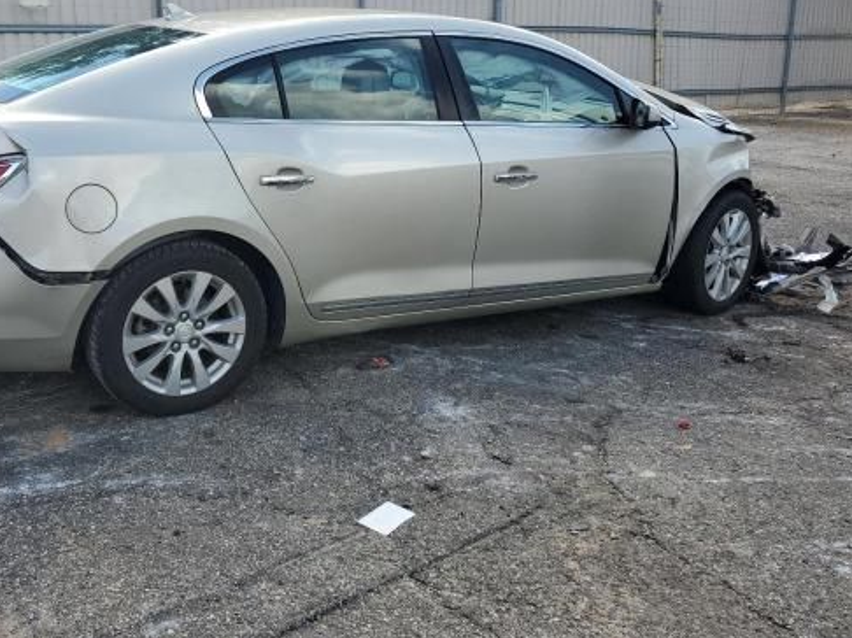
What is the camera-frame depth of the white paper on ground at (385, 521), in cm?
304.5
